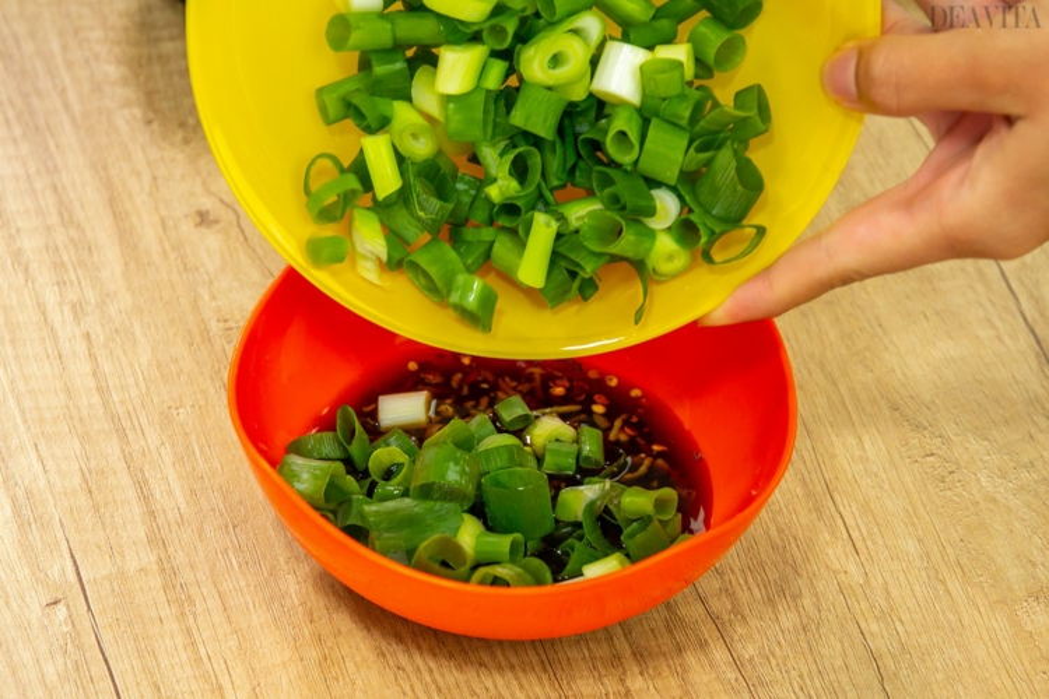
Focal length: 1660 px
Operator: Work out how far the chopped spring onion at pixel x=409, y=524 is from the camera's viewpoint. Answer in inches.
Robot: Roughly 15.6 in.
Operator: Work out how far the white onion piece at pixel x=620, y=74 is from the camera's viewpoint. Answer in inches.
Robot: Roughly 16.2 in.
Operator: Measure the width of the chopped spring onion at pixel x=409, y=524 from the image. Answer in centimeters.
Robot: Roughly 1.5 cm.
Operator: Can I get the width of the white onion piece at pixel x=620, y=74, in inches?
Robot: Looks like 0.4 in.
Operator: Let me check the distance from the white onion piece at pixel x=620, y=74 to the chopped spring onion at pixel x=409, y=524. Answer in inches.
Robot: About 4.8 in, straight-line.
